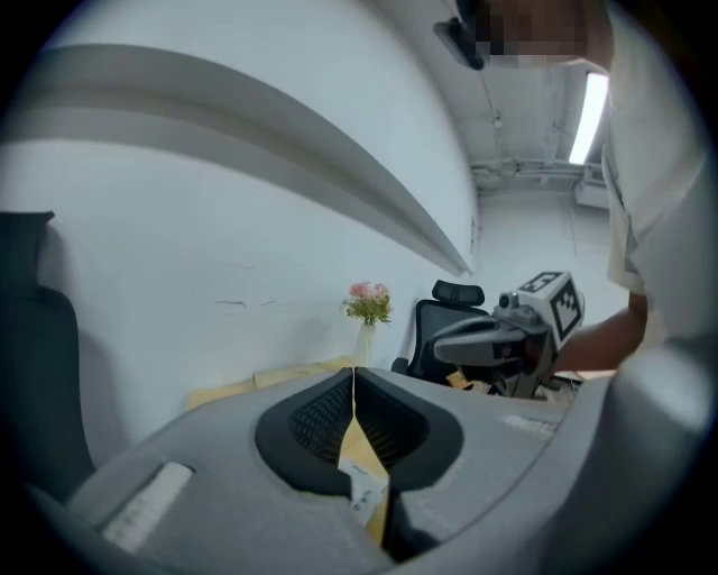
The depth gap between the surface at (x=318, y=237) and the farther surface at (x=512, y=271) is 1833 mm.
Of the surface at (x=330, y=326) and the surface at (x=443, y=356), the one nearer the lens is the surface at (x=443, y=356).
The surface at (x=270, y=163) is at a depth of 399 mm.
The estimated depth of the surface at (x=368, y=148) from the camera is 446 mm.
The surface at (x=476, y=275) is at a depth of 2793 mm.
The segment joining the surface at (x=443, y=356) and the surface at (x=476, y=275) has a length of 3374 mm.
